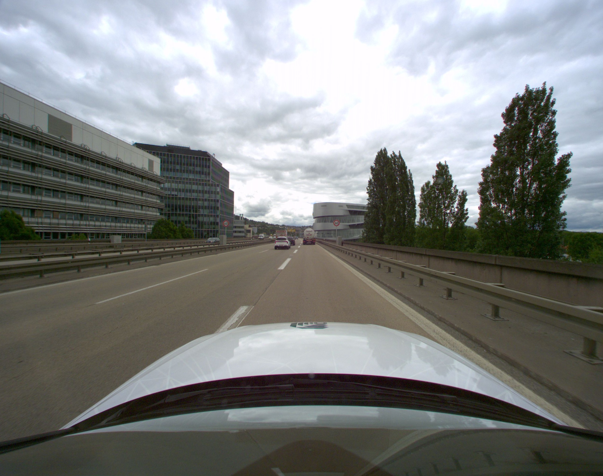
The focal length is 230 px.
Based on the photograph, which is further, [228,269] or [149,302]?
[228,269]

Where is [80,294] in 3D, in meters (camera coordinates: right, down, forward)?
(-6.33, 1.61, 6.33)

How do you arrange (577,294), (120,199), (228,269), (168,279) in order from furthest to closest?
(120,199), (228,269), (168,279), (577,294)

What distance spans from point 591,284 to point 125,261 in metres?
17.6

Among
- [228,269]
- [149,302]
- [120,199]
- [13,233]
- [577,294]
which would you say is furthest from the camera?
[120,199]

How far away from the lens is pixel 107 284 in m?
7.73

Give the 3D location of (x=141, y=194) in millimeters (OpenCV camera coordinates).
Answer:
(-49649, -12451, 68222)

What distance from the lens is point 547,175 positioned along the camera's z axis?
14853 mm

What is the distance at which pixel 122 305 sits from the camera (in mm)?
5151

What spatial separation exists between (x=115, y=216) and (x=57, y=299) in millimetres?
68276

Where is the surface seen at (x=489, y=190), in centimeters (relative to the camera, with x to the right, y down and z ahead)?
(1505, -373, 1850)

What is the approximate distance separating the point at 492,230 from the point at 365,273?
13373mm

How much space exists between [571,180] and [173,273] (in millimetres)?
25297

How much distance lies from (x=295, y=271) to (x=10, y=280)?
1004cm

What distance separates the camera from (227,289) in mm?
6758

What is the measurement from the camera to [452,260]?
267 inches

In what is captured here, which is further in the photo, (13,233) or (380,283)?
(13,233)

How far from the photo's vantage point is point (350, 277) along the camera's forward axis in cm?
865

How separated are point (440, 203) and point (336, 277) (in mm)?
23349

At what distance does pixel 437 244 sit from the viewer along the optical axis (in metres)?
26.1

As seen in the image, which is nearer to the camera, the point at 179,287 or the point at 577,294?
the point at 577,294

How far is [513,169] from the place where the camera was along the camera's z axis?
15845 mm

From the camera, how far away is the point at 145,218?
6849cm
